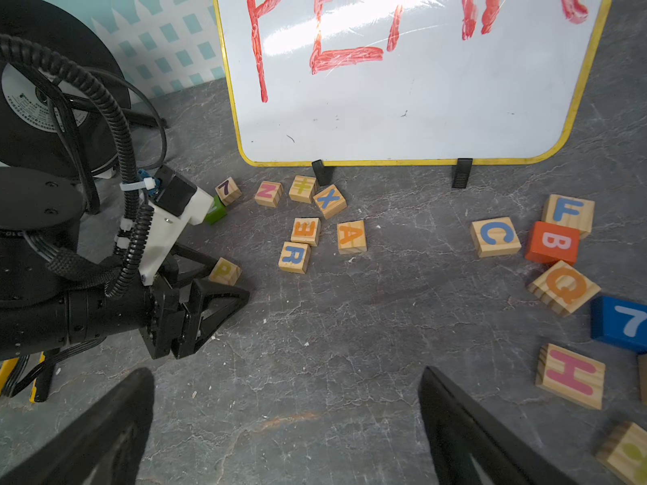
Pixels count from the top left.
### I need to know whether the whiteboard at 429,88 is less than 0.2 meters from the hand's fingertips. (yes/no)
No.

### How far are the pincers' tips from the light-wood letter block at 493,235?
roughly 247 millimeters

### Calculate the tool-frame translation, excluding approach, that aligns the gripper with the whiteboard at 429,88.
Right: 138 millimeters; up: 89 millimeters.

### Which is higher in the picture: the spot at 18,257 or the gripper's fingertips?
The spot at 18,257.

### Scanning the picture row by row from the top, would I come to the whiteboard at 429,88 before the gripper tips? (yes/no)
Yes.

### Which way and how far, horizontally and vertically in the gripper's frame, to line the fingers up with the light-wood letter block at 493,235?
Right: 187 millimeters; down: 22 millimeters.

